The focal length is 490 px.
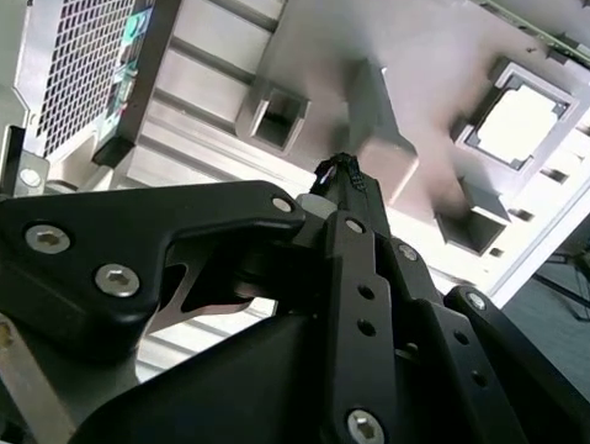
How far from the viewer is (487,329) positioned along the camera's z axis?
0.11 metres

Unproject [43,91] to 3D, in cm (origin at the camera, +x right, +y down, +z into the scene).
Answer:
(-10.6, -5.5, 20.8)

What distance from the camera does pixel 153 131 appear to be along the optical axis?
1.216 ft

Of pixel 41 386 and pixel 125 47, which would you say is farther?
pixel 125 47

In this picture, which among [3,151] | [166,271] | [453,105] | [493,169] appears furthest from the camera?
[493,169]

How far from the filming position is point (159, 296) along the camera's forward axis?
0.08 meters

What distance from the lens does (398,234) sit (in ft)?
1.33

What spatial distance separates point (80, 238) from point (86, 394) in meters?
0.03

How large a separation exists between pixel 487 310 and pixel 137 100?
0.29 m

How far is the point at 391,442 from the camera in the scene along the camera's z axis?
0.07 meters

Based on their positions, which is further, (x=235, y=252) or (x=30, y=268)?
(x=235, y=252)

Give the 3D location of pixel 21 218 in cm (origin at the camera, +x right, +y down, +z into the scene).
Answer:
(-4.4, 0.0, 7.9)

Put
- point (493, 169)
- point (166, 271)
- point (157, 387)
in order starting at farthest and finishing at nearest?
point (493, 169), point (166, 271), point (157, 387)

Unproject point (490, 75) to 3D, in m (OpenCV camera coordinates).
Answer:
(0.132, -0.099, 0.324)

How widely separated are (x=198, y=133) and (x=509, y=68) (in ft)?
0.73

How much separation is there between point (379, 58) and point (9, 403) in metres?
0.30

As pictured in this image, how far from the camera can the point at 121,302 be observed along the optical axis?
0.07 m

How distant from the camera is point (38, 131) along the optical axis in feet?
0.73

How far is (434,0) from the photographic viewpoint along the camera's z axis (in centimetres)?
30.5

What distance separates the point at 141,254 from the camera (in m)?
0.08

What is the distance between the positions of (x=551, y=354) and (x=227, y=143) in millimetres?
1585

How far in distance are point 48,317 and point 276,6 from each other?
0.29m

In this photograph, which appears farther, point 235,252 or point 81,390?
point 235,252
